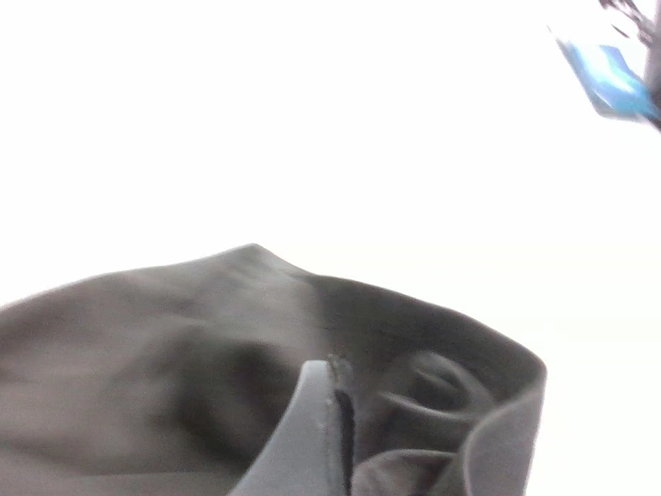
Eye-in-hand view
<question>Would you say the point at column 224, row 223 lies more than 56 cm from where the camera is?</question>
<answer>No.</answer>
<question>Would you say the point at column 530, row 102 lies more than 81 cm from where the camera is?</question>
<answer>No.</answer>
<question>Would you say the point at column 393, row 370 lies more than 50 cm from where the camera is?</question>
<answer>No.</answer>
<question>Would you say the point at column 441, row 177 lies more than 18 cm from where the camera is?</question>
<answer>Yes.</answer>
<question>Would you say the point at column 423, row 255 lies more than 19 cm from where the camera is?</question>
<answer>Yes.</answer>
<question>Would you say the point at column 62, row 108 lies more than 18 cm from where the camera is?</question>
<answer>Yes.</answer>
